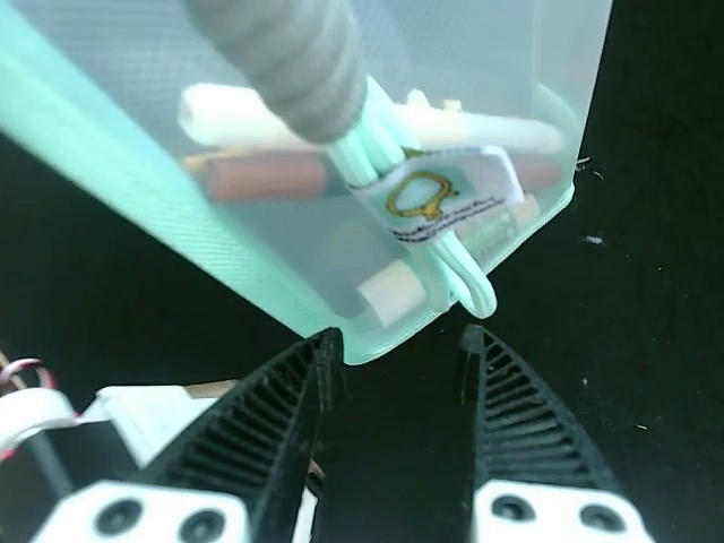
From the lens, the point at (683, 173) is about 227 mm away.
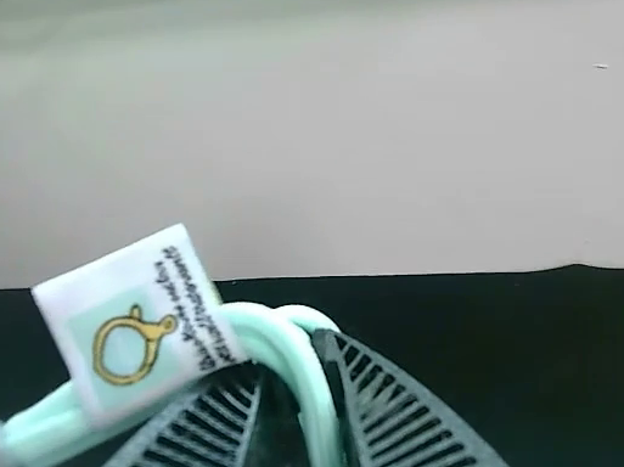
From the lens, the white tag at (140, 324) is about 114 mm away.
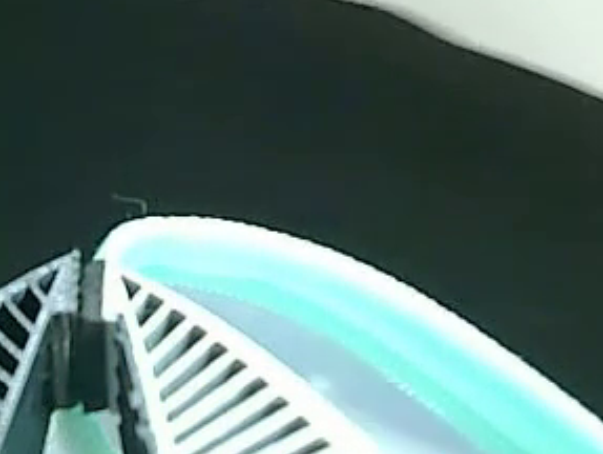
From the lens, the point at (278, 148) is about 500 mm away.
